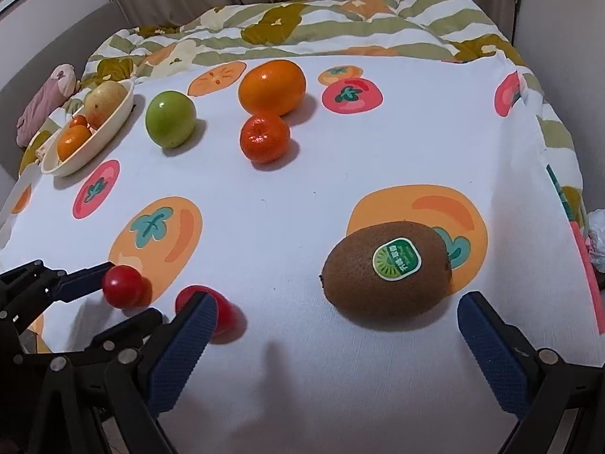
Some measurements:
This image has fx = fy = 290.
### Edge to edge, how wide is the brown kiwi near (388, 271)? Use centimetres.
Approx. 6.2 cm.

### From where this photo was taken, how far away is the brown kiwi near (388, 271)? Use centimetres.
Approx. 12.2 cm.

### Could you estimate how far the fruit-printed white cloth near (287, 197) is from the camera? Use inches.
Approx. 7.9 in.

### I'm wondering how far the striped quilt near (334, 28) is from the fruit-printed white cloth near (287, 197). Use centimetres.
Approx. 71.1 cm.

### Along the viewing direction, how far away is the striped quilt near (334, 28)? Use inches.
Approx. 27.3 in.

